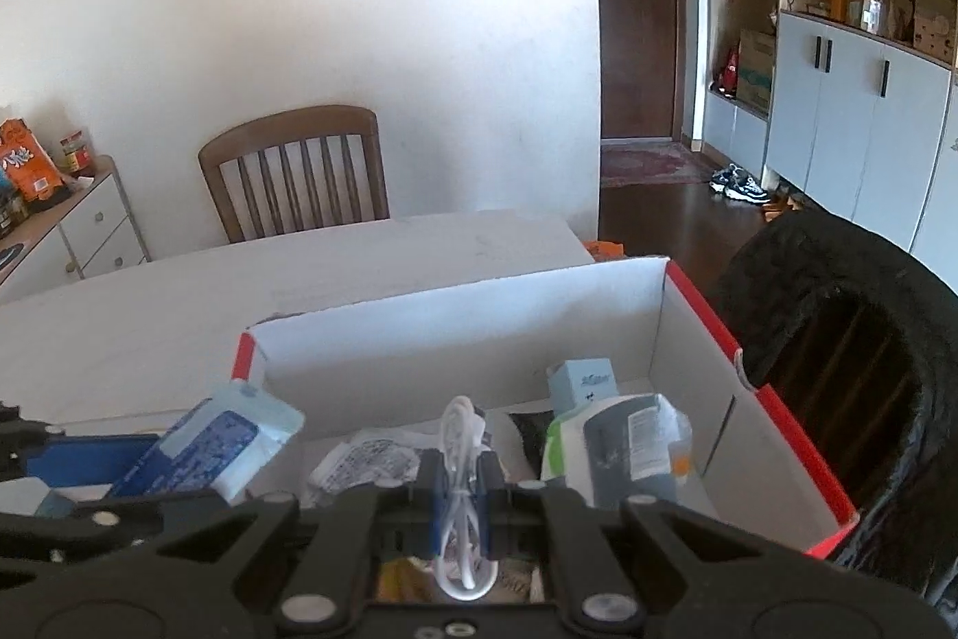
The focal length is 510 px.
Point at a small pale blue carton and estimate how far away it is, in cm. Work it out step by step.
Location: (587, 385)
Edges: (549, 394), (613, 369)
Apparent size = sqrt((613 - 549)^2 + (394 - 369)^2) = 69 px
Actual size ≈ 4.2 cm
Depth = focal length * actual size / apparent size = 510 * 4.2 / 69 = 31.0 cm
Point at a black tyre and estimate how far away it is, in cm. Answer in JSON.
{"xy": [885, 395], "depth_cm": 46.3}
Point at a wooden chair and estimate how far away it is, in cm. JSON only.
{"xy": [298, 176], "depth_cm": 120.5}
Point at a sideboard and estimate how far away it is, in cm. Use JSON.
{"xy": [62, 230], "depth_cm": 88.0}
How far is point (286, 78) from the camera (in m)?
1.057
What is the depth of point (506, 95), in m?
1.153
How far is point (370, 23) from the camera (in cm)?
100.2
